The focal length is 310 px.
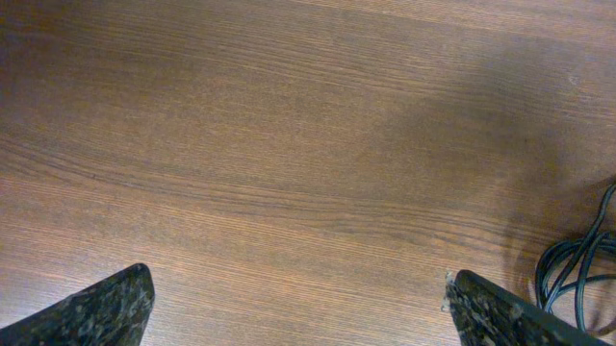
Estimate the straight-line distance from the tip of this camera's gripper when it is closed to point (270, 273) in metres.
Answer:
0.252

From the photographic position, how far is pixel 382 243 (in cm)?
33.9

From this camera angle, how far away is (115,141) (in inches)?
14.34

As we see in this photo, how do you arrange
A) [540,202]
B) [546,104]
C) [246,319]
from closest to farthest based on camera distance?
[246,319] < [540,202] < [546,104]

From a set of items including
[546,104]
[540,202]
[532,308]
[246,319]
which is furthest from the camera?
[546,104]

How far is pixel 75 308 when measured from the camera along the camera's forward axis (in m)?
0.065

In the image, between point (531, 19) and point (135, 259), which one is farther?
point (531, 19)

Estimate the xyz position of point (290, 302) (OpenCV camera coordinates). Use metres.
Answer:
(-0.020, 0.135, 0.327)

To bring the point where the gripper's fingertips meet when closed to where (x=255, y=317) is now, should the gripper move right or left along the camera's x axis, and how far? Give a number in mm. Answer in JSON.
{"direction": "left", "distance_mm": 55}

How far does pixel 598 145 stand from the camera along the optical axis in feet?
1.182

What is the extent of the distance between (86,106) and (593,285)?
0.607 meters

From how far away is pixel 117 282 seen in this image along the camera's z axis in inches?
3.07

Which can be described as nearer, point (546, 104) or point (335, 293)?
point (335, 293)

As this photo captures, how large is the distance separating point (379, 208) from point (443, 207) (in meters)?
0.071

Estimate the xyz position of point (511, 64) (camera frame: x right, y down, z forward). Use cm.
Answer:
(25.0, -13.4, 38.2)

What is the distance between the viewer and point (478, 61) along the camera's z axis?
1.256 feet

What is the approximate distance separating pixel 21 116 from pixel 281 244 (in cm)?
34.9

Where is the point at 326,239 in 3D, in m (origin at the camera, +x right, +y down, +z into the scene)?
(0.020, 0.072, 0.340)

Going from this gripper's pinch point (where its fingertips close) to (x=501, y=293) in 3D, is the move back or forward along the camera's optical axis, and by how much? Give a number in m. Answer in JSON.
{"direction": "back", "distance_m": 0.019}

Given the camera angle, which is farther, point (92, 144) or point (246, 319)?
point (92, 144)

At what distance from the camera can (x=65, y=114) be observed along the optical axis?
0.372 m

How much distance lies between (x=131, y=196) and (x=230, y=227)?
4.71 inches

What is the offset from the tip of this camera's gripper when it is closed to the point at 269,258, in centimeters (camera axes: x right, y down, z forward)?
(-4.1, 5.7, 24.1)

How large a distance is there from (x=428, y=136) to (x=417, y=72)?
0.083 meters

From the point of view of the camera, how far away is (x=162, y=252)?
0.339 meters

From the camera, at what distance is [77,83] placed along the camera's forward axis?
380 mm

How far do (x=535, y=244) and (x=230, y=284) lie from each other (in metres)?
0.333
